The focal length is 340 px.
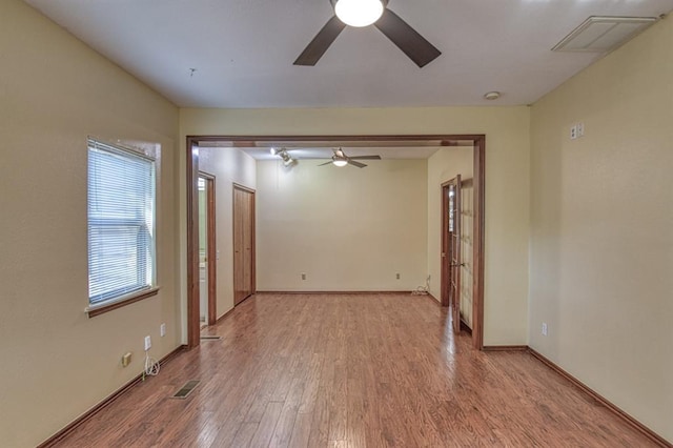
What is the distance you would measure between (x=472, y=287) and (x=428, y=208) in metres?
2.74

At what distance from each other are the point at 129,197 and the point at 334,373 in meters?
2.41

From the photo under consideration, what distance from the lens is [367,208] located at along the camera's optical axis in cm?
676

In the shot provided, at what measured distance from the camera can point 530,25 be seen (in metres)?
2.20

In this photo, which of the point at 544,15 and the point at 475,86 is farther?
the point at 475,86

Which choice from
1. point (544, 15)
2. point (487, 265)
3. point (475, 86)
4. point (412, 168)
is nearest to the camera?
point (544, 15)

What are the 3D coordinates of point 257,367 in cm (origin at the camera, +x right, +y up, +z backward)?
(-77, -140, -331)

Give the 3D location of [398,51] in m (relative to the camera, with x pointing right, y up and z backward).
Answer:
(0.45, 1.27, -2.50)

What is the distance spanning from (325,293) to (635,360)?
16.2ft

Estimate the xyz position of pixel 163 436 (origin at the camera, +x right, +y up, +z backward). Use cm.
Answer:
(-114, -140, -224)

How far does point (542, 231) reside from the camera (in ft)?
11.4

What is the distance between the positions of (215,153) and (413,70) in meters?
3.09

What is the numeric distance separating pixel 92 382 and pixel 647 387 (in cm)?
383

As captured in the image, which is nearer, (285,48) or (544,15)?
(544,15)

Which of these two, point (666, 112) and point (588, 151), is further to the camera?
point (588, 151)

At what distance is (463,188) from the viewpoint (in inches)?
188

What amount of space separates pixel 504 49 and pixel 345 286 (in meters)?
5.07

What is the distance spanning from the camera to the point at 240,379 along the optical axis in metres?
3.06

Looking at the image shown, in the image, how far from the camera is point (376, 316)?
5137 millimetres

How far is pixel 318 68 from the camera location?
280cm

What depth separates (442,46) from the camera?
8.04 ft

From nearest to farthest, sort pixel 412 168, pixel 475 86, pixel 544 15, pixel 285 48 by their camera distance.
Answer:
pixel 544 15 → pixel 285 48 → pixel 475 86 → pixel 412 168

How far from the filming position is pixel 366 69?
9.27 ft
